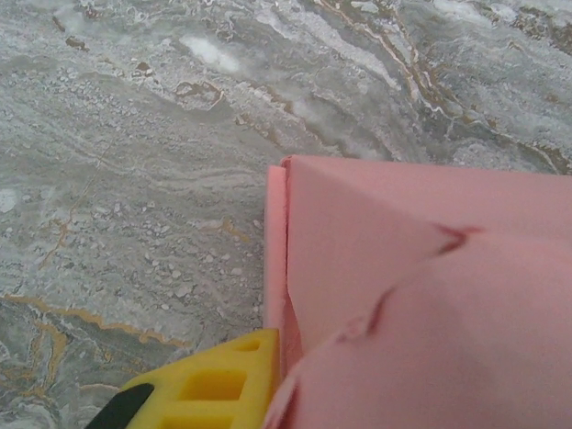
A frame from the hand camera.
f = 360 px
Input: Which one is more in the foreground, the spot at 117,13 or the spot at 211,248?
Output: the spot at 211,248
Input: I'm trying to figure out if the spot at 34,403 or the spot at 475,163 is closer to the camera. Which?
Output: the spot at 34,403
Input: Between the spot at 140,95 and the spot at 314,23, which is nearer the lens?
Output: the spot at 140,95
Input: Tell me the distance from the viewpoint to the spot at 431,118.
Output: around 7.6 in
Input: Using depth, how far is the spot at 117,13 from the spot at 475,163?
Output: around 7.9 in
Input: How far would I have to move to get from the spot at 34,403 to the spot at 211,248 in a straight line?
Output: around 3.2 in
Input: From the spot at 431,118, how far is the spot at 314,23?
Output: around 3.3 in
